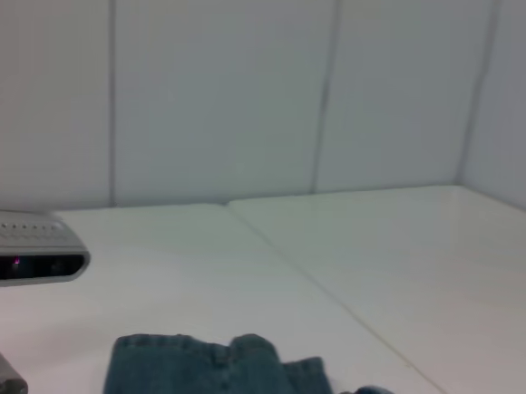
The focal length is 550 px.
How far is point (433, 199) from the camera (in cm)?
111.4
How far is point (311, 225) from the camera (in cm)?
91.0
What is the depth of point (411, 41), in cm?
102.4
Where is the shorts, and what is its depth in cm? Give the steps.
Position in the image: (213, 367)
Edge pixels: (110, 364), (322, 364)
Size in pixels = 322 - 110 = 212 px
True size ≈ 20.2 cm
Distance = focal length · true size / size in pixels = 550 · 20.2 / 212 = 52.4 cm
